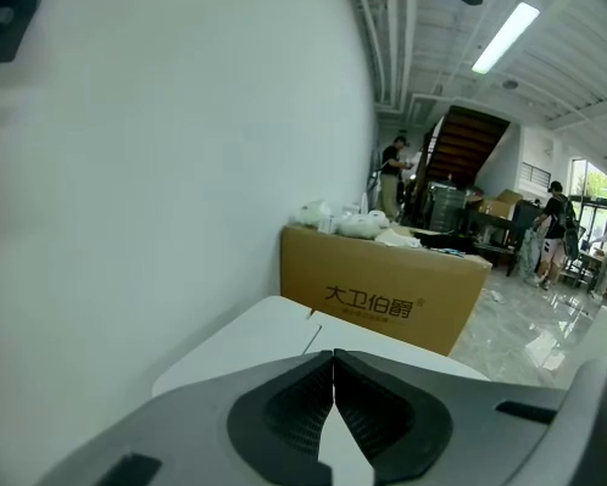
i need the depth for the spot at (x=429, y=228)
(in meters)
about 2.81 metres

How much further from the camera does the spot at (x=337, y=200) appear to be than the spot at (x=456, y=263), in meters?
about 0.99 metres

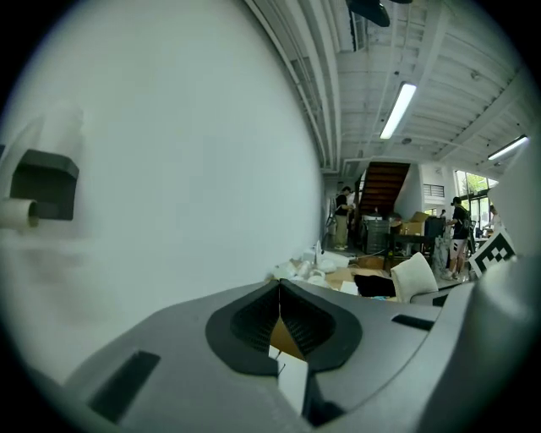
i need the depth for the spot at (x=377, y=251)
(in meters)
about 2.52 metres

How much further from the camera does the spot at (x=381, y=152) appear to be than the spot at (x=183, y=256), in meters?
about 1.98 metres

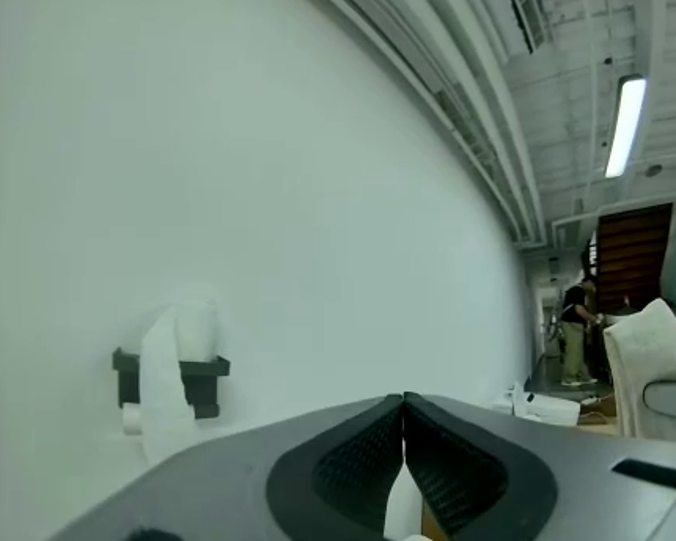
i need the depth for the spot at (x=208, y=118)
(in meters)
about 0.46 metres

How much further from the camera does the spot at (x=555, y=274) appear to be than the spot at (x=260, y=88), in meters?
about 2.78 metres

